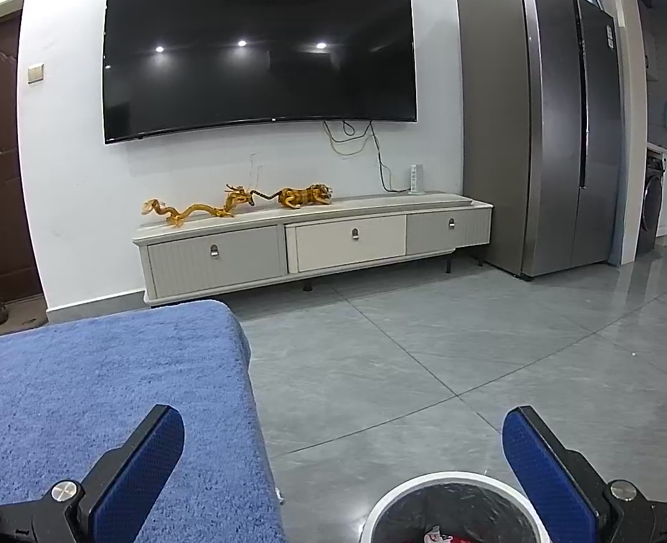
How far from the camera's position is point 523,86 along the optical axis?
1.648 meters

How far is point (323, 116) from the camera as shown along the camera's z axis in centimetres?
176.6

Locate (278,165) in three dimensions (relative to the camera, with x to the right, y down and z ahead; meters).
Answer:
(-0.270, -0.523, 1.819)

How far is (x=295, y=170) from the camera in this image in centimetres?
185.9

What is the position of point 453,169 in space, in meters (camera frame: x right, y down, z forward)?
(0.728, -0.635, 2.221)

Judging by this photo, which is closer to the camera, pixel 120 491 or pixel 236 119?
pixel 120 491

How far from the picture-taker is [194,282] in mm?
1536

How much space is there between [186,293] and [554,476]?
1.611 m

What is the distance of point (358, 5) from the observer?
163.1 cm

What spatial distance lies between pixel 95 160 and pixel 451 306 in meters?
1.771

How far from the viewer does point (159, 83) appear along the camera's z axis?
4.676ft

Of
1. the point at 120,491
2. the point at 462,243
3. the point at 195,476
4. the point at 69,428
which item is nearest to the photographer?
the point at 120,491

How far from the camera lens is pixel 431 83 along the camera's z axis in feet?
6.575

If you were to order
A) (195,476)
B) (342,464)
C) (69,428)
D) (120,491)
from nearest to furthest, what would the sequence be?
(120,491) → (195,476) → (69,428) → (342,464)

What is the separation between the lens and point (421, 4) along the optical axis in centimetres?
182.5

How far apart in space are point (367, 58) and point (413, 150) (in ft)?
1.961

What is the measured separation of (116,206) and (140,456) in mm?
1803

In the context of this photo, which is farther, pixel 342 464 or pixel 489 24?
pixel 489 24

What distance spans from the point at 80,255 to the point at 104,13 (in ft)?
3.888

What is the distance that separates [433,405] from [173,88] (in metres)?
1.623

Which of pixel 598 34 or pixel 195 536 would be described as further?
pixel 598 34

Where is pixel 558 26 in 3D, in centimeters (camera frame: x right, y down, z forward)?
(117.6, -134.5, 147.4)

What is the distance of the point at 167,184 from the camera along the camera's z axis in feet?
5.358
